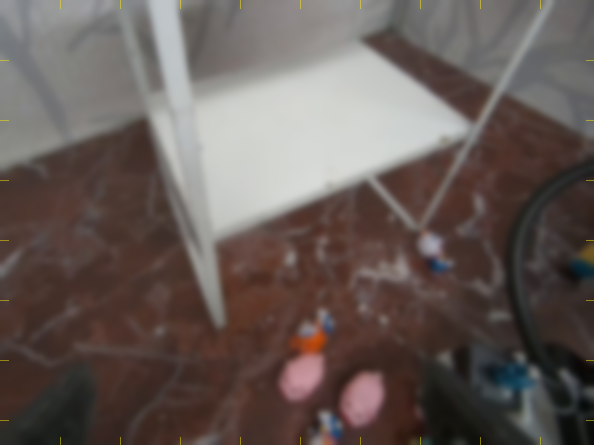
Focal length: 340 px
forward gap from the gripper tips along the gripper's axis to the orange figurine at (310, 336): 18.0 cm
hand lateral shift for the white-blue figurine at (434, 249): 21.9 cm to the right
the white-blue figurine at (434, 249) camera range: 40.7 cm
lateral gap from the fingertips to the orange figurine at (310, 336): 5.6 cm to the right
